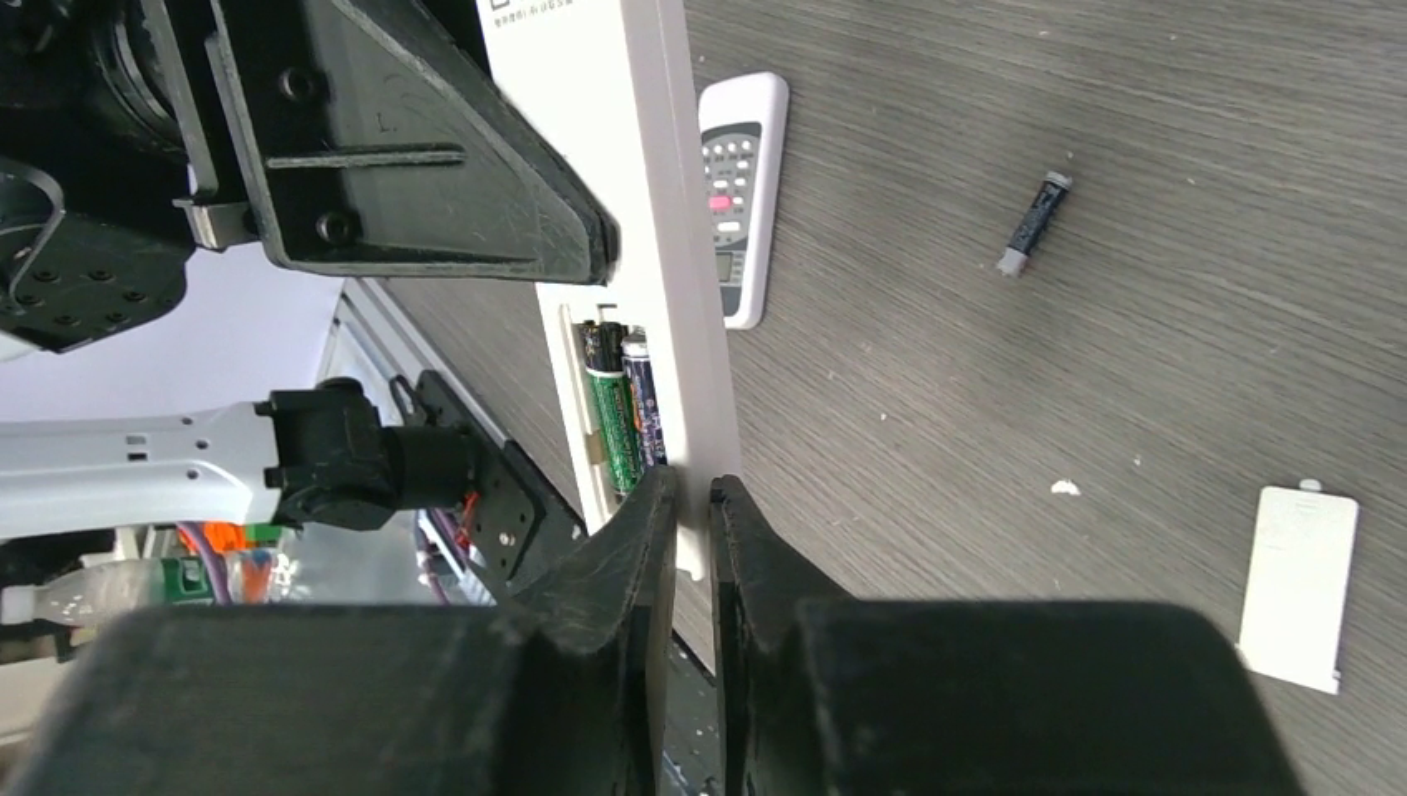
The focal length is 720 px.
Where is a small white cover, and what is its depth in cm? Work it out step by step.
Position in the image: (1299, 584)
Edge pixels: (1286, 681), (1313, 479)
Size in the image = √((1313 − 1286)² + (681 − 479)²) = 204 px
Actual size ≈ 6.6 cm
Distance = focal length × actual size ÷ size in the image = 720 × 6.6 ÷ 204 = 23.3 cm
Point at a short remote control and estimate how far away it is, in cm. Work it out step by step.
Position in the image: (740, 189)
Edge pixels: (744, 75), (744, 329)
Size in the image = 329 − 75 = 254 px
Actual size ≈ 13.4 cm
Distance = focal length × actual size ÷ size in the image = 720 × 13.4 ÷ 254 = 38.0 cm
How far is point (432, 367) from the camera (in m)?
0.61
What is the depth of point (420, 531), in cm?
60.6
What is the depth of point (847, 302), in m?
0.35
